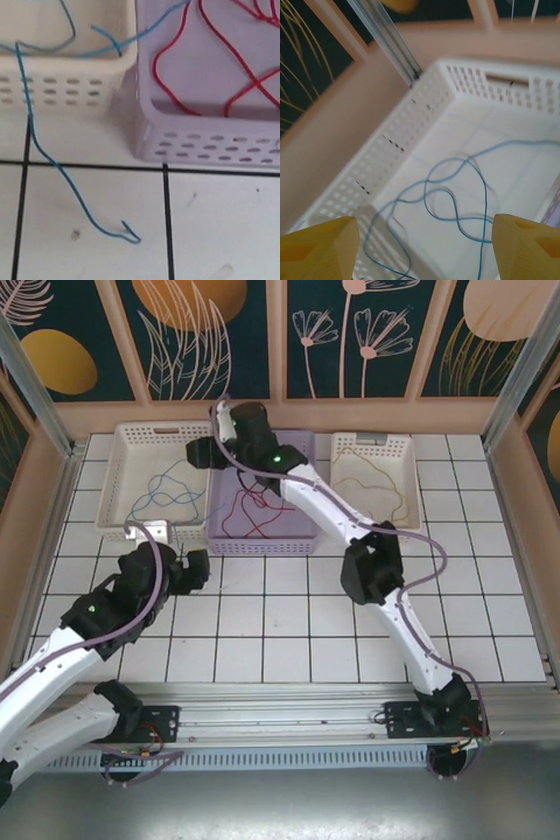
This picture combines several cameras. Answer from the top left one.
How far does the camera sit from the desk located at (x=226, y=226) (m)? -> 0.324 m
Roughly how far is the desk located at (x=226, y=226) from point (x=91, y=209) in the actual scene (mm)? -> 93 mm
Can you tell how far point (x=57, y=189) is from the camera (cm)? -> 31.5 cm
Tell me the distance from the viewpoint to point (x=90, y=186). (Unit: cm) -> 32.0 cm
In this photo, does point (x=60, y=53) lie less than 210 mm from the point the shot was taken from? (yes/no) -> No
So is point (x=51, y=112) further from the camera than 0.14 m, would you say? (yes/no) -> Yes
